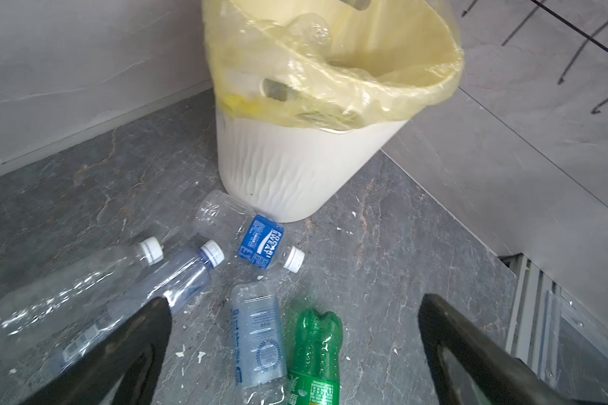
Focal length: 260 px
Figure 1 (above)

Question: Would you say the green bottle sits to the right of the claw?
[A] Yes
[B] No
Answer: [A] Yes

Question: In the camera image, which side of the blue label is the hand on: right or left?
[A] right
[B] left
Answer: [A] right

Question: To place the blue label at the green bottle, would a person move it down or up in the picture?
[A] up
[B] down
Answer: [B] down

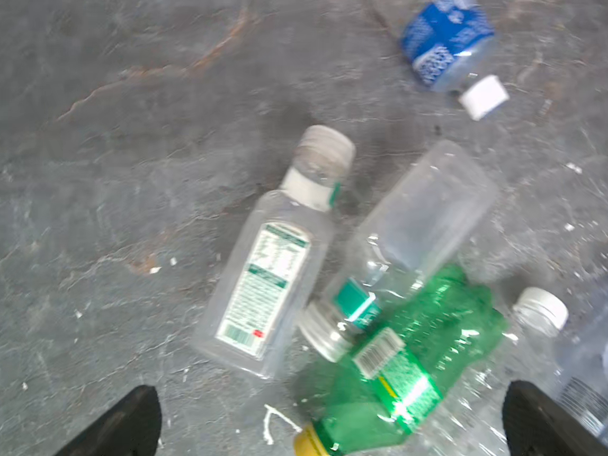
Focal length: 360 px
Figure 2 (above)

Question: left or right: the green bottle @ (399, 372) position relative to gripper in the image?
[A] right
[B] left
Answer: [A] right

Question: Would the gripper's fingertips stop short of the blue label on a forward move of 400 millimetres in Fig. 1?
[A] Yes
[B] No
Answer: [B] No

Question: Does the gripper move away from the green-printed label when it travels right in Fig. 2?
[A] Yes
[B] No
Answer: [B] No

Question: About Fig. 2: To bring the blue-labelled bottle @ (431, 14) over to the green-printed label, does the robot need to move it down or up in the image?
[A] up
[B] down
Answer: [B] down

